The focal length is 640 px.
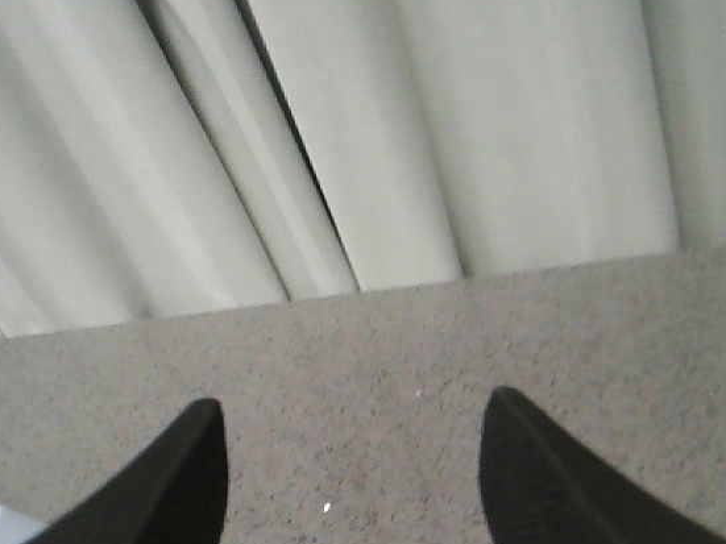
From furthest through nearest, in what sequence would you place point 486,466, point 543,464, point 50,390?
point 50,390 > point 486,466 > point 543,464

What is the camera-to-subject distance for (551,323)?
1.540ft

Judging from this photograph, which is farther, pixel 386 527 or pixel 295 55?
pixel 295 55

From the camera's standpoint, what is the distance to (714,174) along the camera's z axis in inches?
18.83

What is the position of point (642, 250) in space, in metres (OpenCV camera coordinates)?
(0.215, -0.016, 0.503)

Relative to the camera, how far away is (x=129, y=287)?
0.681 meters

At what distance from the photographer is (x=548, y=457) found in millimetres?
88

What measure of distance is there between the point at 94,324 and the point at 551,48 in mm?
538

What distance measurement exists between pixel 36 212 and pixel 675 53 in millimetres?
574

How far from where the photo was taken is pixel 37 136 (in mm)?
607

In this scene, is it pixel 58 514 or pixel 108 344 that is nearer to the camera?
pixel 58 514

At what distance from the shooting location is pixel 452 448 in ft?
1.312

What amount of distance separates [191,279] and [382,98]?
0.285m

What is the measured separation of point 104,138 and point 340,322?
10.92 inches

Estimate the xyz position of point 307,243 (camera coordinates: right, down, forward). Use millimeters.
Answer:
(-50, -26, 578)

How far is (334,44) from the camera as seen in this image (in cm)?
46.8

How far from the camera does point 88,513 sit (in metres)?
0.078

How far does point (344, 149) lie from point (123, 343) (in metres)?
0.315

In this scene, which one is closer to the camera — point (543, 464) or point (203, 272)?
point (543, 464)

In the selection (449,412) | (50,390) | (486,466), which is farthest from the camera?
(50,390)

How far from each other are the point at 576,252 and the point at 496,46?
0.173 meters

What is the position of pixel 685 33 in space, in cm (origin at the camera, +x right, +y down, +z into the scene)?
(21.4, -15.8, 43.4)

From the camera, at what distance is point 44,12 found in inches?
20.61
